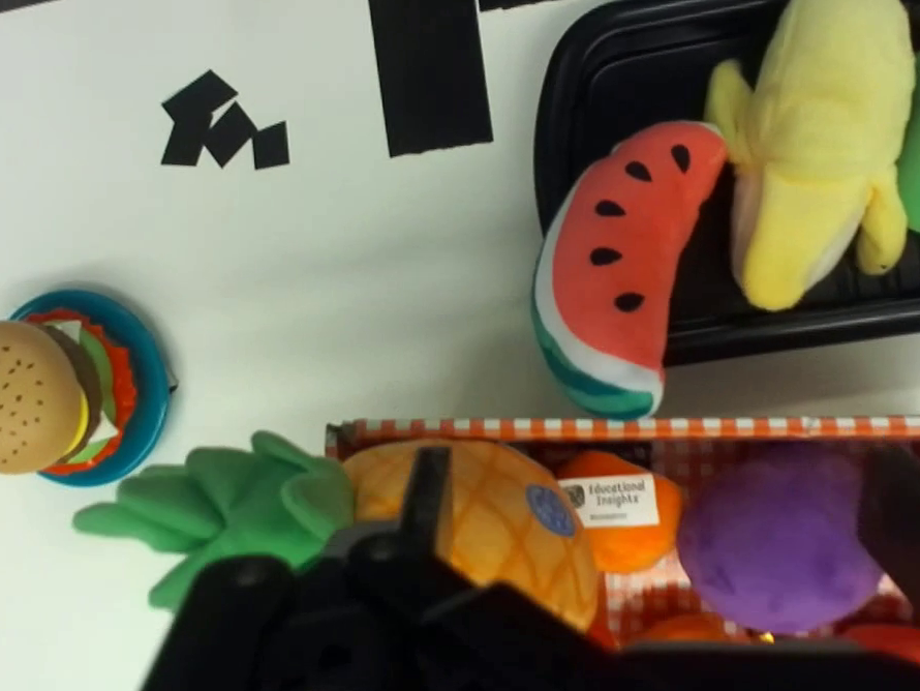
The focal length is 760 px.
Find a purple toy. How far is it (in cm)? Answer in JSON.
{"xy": [779, 567], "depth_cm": 28.1}
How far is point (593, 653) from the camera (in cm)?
8.7
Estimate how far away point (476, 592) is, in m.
0.098
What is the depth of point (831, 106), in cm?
27.5
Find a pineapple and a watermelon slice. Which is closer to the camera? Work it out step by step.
Pineapple: at (518, 534), depth ≈ 23.2 cm
Watermelon slice: at (623, 223), depth ≈ 26.9 cm
Depths: 23.2 < 26.9
Answer: pineapple
